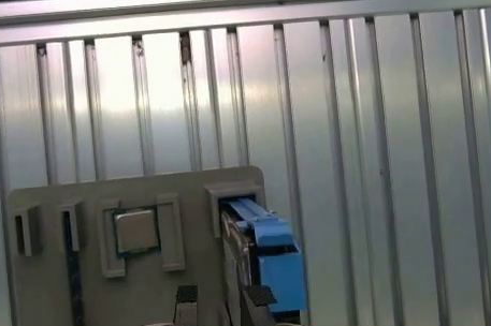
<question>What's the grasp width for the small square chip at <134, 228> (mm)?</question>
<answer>Approx. 31mm.</answer>
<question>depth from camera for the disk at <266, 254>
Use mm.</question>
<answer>Approx. 198mm.</answer>
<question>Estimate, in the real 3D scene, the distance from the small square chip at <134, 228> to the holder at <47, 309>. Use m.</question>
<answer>Approx. 0.097m.</answer>
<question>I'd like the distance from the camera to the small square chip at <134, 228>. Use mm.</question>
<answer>Approx. 336mm.</answer>
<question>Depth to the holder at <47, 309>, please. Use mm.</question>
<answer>Approx. 341mm.</answer>
